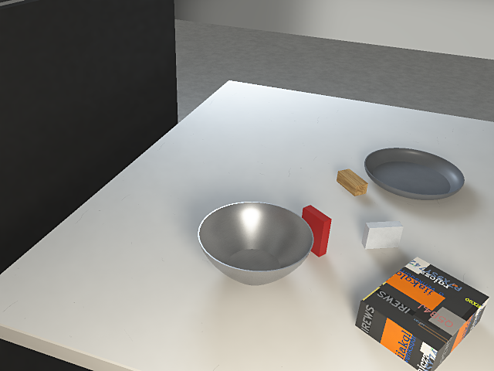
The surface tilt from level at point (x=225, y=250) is 47 deg.
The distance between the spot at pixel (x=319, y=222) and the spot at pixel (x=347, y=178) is 22.3 cm.
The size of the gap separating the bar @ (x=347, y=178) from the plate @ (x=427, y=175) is 2.1 cm.
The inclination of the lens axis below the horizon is 31 deg.
